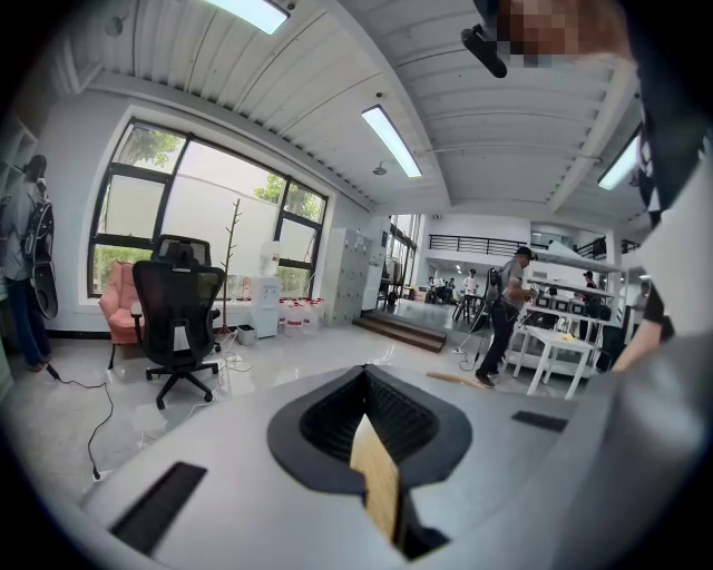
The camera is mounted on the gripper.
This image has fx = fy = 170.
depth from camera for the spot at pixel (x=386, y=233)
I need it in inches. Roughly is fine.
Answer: 196 inches
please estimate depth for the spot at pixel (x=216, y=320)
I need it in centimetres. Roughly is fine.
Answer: 178 centimetres
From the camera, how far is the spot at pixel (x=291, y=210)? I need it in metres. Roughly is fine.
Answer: 2.84 metres
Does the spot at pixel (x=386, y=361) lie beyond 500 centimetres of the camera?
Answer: no
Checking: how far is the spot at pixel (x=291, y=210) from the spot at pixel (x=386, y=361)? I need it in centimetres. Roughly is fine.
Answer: 299 centimetres
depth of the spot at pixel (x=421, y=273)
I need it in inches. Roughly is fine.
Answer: 202 inches
